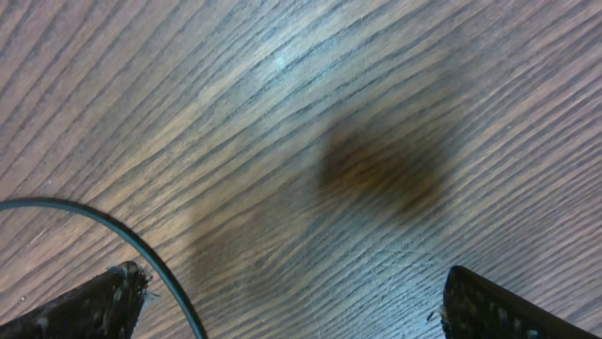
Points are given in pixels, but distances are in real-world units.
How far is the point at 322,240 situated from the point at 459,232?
5.7cm

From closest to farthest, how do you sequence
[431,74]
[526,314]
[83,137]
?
[526,314], [431,74], [83,137]

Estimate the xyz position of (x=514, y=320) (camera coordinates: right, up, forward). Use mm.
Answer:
(48, -34, 67)

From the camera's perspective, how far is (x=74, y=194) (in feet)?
0.47

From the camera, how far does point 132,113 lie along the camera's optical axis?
0.13 m

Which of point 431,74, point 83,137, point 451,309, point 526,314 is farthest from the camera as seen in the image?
point 83,137

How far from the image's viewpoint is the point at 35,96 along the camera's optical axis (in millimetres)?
138

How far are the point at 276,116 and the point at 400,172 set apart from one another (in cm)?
5.6

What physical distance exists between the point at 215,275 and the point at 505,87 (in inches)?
5.72

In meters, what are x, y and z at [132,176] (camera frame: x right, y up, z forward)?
(-0.076, -0.004, 0.139)

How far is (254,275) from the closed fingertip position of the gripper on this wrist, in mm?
52

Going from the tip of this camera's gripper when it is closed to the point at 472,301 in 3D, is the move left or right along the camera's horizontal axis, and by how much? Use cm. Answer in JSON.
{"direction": "right", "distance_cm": 4.7}

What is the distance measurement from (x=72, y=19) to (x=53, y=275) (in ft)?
0.41

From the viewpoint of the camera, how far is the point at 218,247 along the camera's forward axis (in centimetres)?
14.0

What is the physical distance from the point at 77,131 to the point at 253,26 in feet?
0.31

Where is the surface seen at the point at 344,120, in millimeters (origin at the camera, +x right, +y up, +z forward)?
(19, 20, 124)

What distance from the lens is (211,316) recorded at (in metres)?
0.15

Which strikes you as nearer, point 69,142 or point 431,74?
point 431,74

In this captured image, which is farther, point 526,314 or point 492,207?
point 492,207

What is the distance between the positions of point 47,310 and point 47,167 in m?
0.11

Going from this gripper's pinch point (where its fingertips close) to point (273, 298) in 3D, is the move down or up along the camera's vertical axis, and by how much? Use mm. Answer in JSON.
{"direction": "down", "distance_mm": 25}

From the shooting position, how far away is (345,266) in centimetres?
13.4

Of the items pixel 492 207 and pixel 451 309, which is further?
pixel 492 207

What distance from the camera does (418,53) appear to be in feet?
0.38

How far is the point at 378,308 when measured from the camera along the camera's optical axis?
13.6 centimetres

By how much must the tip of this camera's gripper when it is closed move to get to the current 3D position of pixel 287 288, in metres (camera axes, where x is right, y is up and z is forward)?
(-0.005, -0.020, 0.044)

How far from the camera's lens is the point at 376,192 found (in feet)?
0.42
